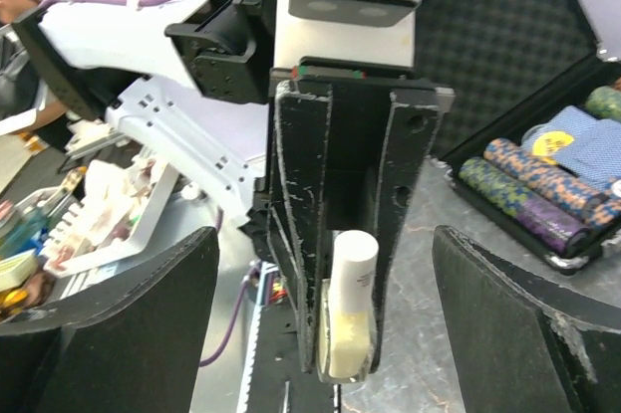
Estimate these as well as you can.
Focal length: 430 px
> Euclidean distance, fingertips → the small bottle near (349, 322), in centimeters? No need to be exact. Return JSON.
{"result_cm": 4}
